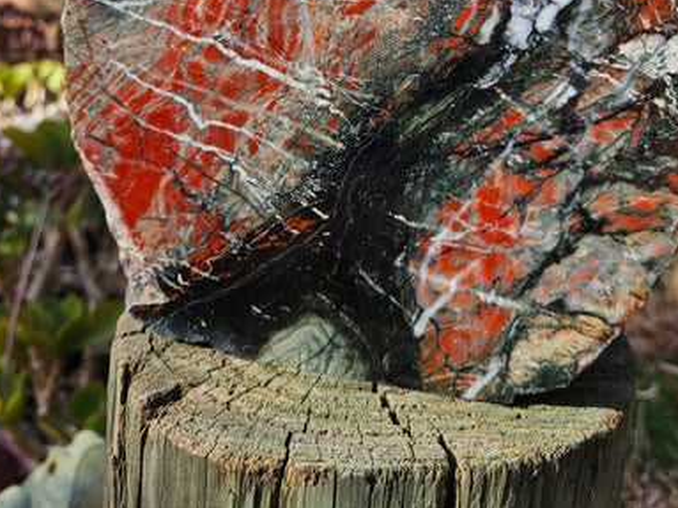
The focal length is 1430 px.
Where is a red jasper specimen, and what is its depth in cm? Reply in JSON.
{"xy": [385, 64], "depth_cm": 49.7}
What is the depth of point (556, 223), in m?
0.494
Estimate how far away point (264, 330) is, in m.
0.499
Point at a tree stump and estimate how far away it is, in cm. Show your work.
Location: (353, 477)
Endpoints: (112, 466), (618, 491)
Size in the image = √((618 - 112)² + (491 - 466)²) = 507 px
Actual size ≈ 17.0 cm
Distance from the camera = focal length · actual size / size in the image = 1430 · 17.0 / 507 = 47.9 cm
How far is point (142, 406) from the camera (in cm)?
48.5
